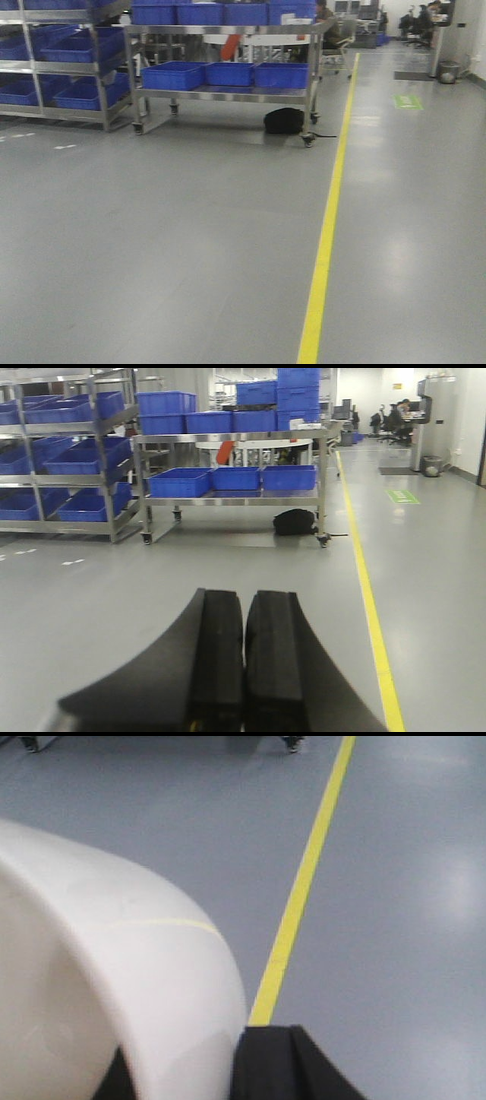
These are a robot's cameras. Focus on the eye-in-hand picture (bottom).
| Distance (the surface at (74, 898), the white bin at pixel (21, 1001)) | 8 centimetres |
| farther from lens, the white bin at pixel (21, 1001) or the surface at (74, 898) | the white bin at pixel (21, 1001) |
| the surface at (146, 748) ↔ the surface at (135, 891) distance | 284 centimetres |
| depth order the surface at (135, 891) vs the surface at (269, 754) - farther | the surface at (269, 754) |
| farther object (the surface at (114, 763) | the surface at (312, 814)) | the surface at (114, 763) |
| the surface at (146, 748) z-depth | 278 centimetres |
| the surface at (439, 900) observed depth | 172 centimetres |
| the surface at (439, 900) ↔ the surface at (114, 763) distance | 169 centimetres |
